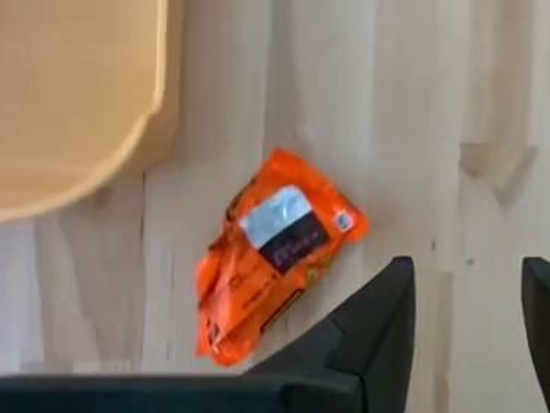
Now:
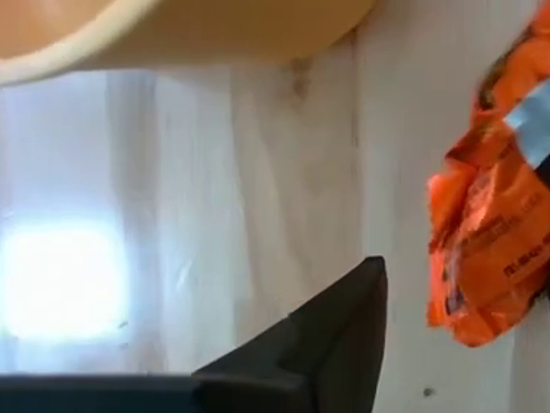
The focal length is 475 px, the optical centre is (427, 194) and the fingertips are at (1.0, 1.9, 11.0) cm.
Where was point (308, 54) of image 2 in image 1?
[112, 185]
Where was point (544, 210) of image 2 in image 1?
[263, 270]
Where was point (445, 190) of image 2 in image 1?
[207, 270]
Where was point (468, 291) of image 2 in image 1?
[221, 323]
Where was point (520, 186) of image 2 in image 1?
[248, 257]
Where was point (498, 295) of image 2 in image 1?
[241, 325]
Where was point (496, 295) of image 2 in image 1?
[240, 325]
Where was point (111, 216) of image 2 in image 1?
out of view
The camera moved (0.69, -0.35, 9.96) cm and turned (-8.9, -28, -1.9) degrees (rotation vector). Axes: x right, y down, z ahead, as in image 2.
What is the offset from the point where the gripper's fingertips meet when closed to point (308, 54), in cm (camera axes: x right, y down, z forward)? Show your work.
In image 1: (112, 185)
Lens distortion: small
Without the rotation = (112, 185) rotated by (8.9, 28, 1.9) degrees = (380, 111)
Shift in x = 380 - 308 = 72 px
Pixels from centre = 380 - 427 = -47 px
Depth = (focal length * move right - pixels from centre * move ahead) / shift = (475 * 0.69 - (-47) * 9.96) / 72 = (327.75 - (-468.12)) / 72 = 795.87 / 72 = 11.1 cm
Right of the camera = (x - centre x) * depth / focal length = (308 - 427) * 11.1 / 475 = -2.8 cm
Down from the camera = (y - centre y) * depth / focal length = (54 - 194) * 11.1 / 475 = -3.3 cm
From the fingertips = (right, down, depth) - fingertips = (-2.8, -3.3, 11.1) - (1.0, 1.9, 11.0) = (-3.8, -5.2, 0.1) cm
Would the fingertips close on that exact spot? no
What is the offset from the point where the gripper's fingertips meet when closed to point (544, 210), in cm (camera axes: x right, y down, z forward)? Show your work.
In image 1: (263, 270)
Lens distortion: small
Without the rotation = (263, 270) rotated by (8.9, 28, 1.9) degrees = (502, 191)
Shift in x = 502 - 544 = -42 px
Pixels from centre = 502 - 427 = 75 px
Depth = (focal length * move right - pixels from centre * move ahead) / shift = (475 * 0.69 - 75 * 9.96) / (-42) = (327.75 - 747) / (-42) = -419.25 / (-42) = 10.0 cm
Right of the camera = (x - centre x) * depth / focal length = (544 - 427) * 10.0 / 475 = 2.5 cm
Down from the camera = (y - centre y) * depth / focal length = (210 - 194) * 10.0 / 475 = 0.3 cm
From the fingertips = (right, down, depth) - fingertips = (2.5, 0.3, 10.0) - (1.0, 1.9, 11.0) = (1.5, -1.6, -1.0) cm
Would the fingertips close on that exact spot? maybe
